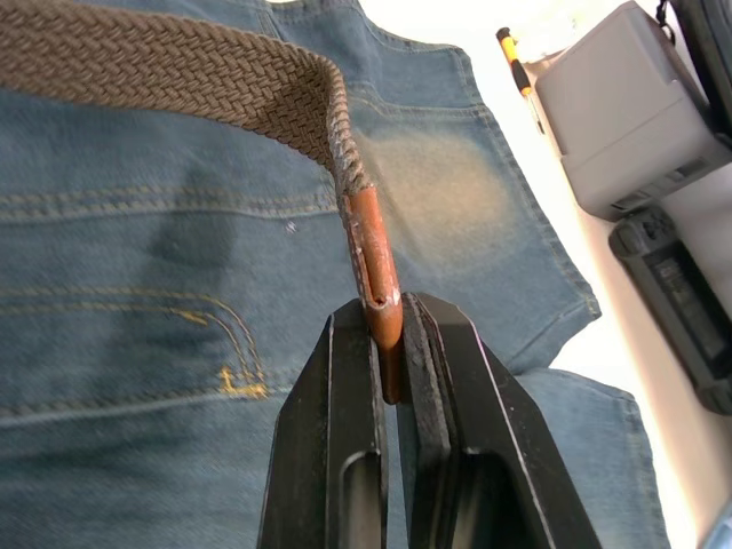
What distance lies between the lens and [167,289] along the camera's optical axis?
0.560 feet

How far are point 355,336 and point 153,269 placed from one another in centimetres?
12.4

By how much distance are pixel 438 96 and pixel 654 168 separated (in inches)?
8.59

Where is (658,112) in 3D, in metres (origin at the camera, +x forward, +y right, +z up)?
(0.412, 0.272, 0.148)

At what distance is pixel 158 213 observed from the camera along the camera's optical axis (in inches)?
7.17

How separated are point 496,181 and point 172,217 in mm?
274

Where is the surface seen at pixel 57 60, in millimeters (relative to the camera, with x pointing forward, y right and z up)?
(136, -93, 65)

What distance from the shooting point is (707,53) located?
1.257 ft

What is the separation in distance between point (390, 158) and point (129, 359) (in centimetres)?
20.6

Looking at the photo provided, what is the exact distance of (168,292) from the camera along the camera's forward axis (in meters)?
0.171

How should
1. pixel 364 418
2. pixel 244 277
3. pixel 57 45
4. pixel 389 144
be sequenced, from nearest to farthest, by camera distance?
pixel 364 418, pixel 57 45, pixel 244 277, pixel 389 144

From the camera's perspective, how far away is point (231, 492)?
15.6cm

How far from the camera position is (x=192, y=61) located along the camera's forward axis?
141mm

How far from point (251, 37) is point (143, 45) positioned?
0.033 metres

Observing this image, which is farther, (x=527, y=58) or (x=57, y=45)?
(x=527, y=58)

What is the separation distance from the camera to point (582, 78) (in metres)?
0.480

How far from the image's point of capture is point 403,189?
0.293 m

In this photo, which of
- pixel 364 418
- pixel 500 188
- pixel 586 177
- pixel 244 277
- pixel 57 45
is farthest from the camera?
pixel 586 177

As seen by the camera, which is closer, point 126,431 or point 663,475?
point 126,431

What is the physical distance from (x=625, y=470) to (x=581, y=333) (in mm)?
104

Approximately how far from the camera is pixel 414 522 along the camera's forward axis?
0.213 feet

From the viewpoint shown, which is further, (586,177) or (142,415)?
(586,177)

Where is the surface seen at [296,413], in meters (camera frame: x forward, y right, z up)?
(0.065, -0.010, -0.020)
